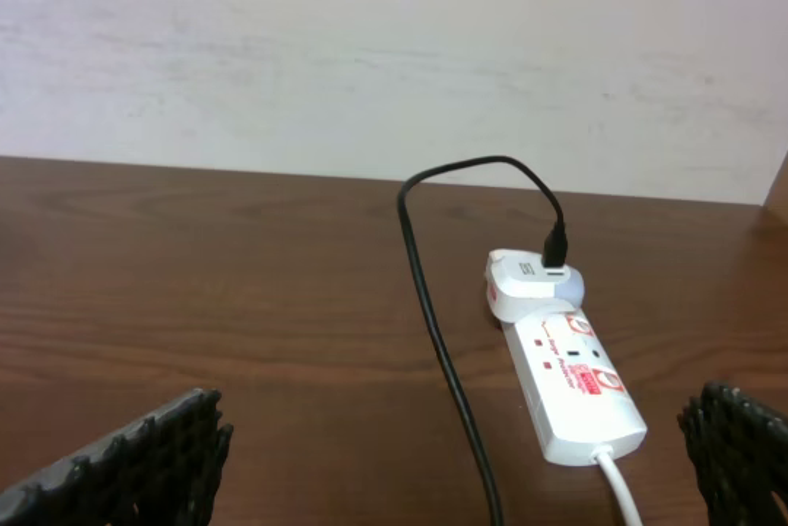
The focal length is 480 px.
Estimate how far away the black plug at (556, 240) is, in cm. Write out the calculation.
True size ≈ 3.4 cm
Endpoints: (552, 267), (559, 222)
Apparent size = √((559 - 552)² + (267 - 222)²) = 46 px
Depth = focal length × true size / apparent size = 480 × 3.4 / 46 = 35.5 cm
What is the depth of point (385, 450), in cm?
28.0
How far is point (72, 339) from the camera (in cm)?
33.3
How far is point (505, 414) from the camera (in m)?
0.312
